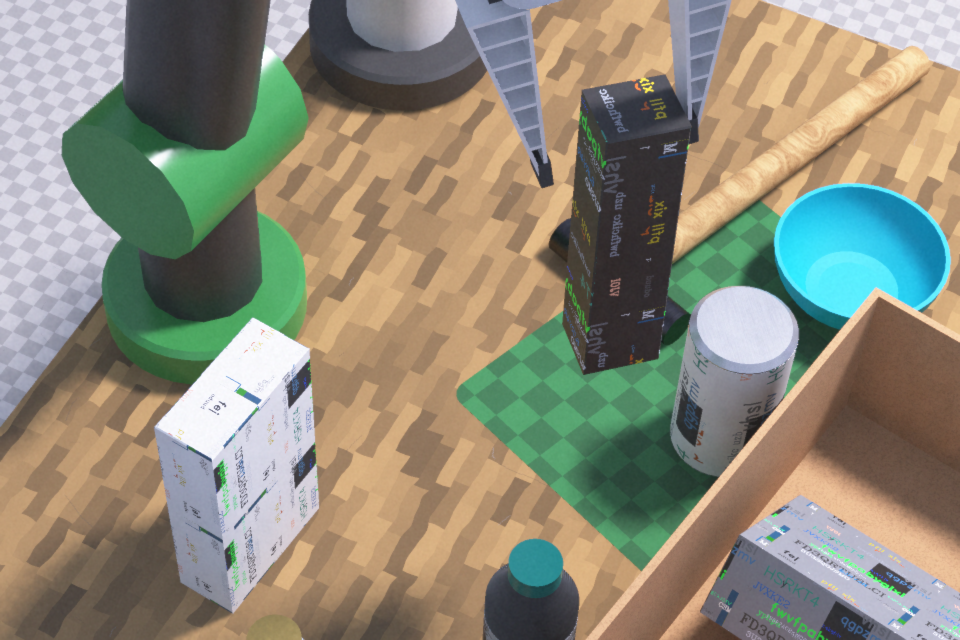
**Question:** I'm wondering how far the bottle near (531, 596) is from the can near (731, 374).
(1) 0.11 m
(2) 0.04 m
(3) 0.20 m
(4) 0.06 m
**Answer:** (3) 0.20 m

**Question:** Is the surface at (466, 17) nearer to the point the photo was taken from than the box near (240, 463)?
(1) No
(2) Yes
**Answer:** (2) Yes

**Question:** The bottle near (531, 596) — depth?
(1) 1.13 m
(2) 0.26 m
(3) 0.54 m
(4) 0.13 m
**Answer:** (1) 1.13 m

